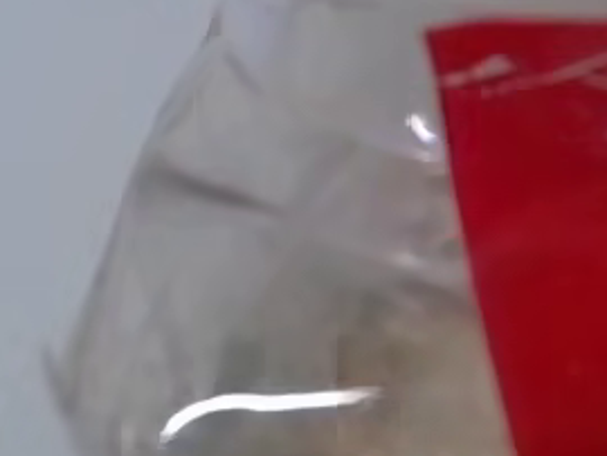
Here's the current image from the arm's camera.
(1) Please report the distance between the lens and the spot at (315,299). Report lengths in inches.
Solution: 7.3 inches.
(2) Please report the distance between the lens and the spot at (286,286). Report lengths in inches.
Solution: 7.6 inches.
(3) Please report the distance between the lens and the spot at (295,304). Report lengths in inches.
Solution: 7.4 inches.
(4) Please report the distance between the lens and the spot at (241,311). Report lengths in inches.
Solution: 7.6 inches.
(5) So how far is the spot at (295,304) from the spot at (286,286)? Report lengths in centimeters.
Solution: 0.7 centimeters.
